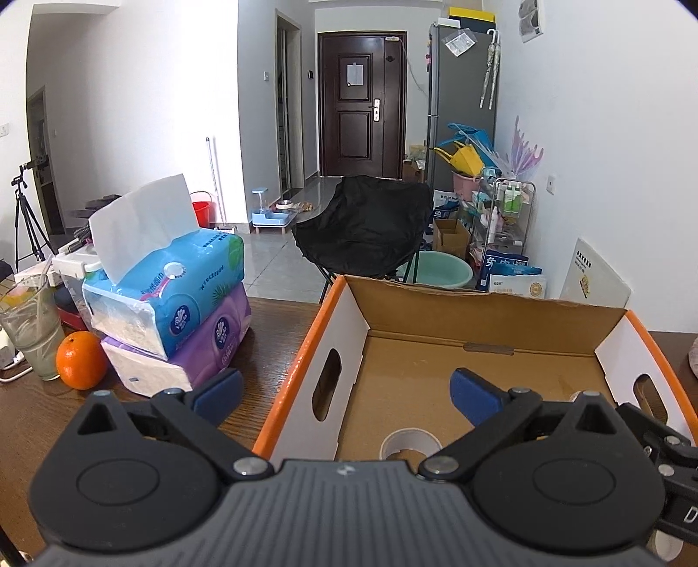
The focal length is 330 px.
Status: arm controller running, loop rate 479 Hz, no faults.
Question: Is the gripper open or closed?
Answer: Open

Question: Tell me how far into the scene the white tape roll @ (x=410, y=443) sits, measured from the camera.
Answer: 22cm

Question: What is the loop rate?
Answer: 479 Hz

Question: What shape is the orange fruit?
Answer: Round

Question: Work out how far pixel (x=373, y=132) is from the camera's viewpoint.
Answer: 406cm

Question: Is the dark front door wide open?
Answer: No, it's shut

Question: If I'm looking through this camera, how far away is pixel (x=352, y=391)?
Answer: 28cm

